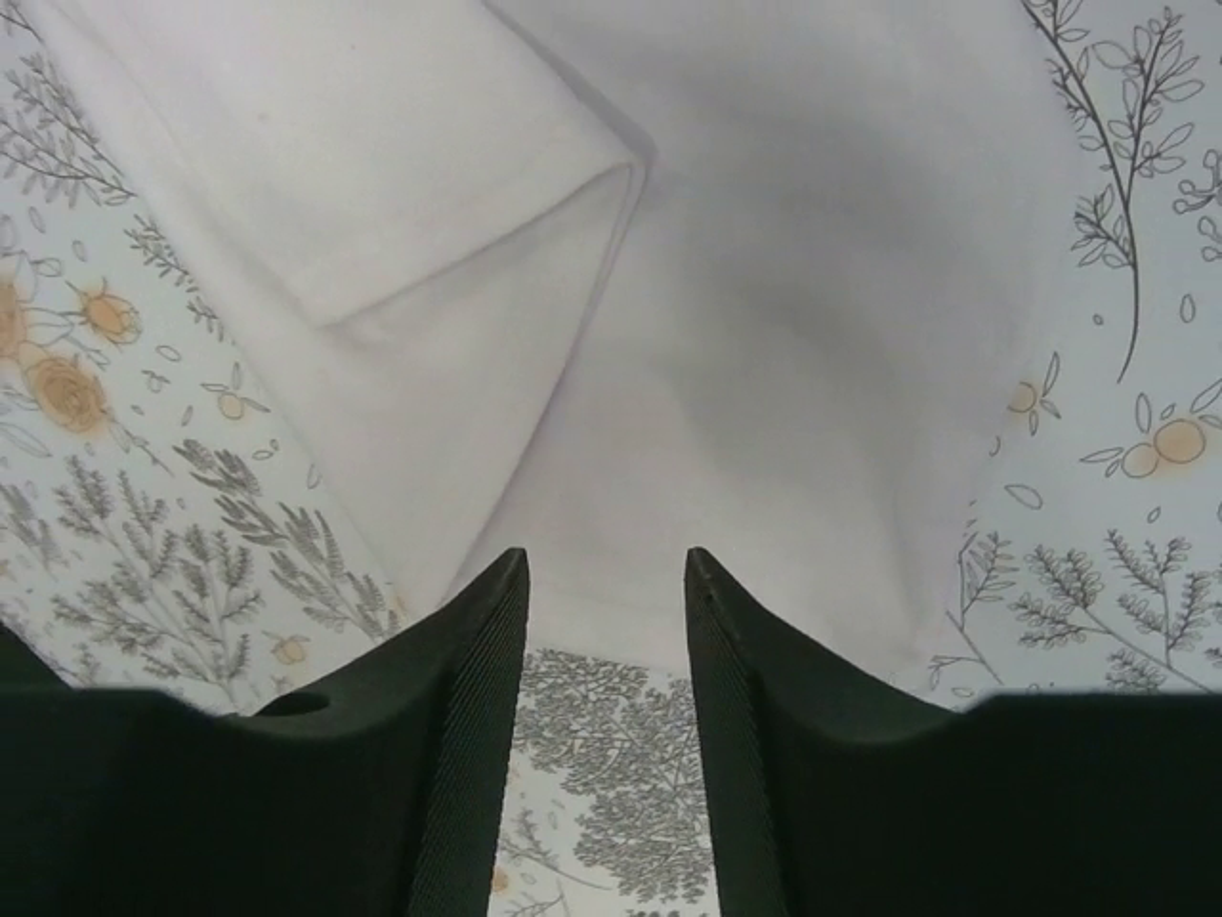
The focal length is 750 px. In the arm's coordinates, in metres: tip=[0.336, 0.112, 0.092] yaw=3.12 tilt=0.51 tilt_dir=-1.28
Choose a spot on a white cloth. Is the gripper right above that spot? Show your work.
White cloth: pixel (804, 348)
Spot straight below the gripper: (655, 431)
Offset right in the image: about 0.040 m
Offset up in the image: about 0.027 m
Image right, in the arm's axes = (cos(yaw), sin(yaw)) = (cos(3.12), sin(3.12)) = (-1.000, 0.022)
Image up, in the arm's axes = (-sin(yaw), cos(yaw)) = (-0.022, -1.000)
Move = offset right * image right + offset up * image up = 0.040 * (-1.000, 0.022) + 0.027 * (-0.022, -1.000) = (-0.041, -0.026) m
New position = tip + move = (0.336, 0.112) + (-0.041, -0.026) = (0.295, 0.086) m
Distance to move = sqrt((-0.041)^2 + (-0.026)^2) = 0.049 m
Lined up (within 0.02 m)? 0.049 >= 0.02, so no
